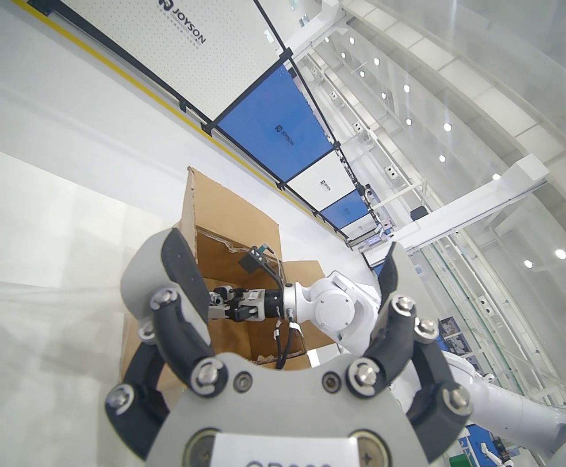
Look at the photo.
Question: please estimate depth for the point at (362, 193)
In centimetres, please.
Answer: 407.6 centimetres.

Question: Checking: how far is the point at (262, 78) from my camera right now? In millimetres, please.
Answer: 2002 millimetres.

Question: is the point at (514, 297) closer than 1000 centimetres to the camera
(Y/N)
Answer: Y.

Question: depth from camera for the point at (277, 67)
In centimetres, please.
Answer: 196.2 centimetres.

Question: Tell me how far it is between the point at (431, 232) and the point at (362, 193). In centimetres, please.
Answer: 244.6 centimetres.

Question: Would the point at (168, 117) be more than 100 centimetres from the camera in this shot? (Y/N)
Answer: Y.

